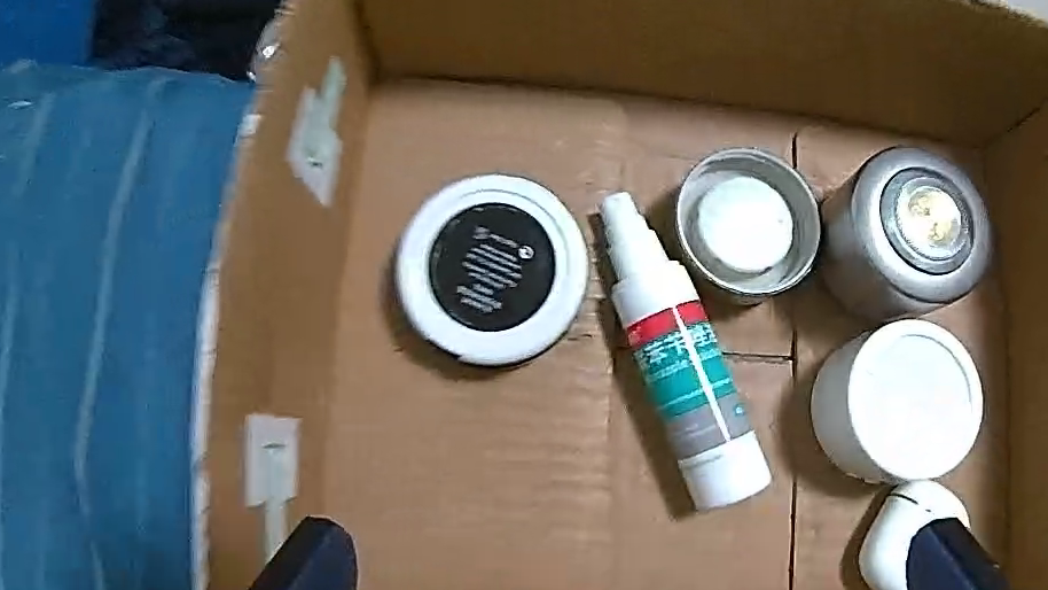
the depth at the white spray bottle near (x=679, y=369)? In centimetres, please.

26.1 cm.

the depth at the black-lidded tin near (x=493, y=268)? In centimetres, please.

25.5 cm.

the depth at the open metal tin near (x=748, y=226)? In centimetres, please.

28.1 cm.

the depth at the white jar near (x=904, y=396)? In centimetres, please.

25.9 cm.

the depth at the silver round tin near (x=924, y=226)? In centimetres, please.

25.8 cm.

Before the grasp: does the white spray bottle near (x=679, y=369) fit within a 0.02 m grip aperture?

No.

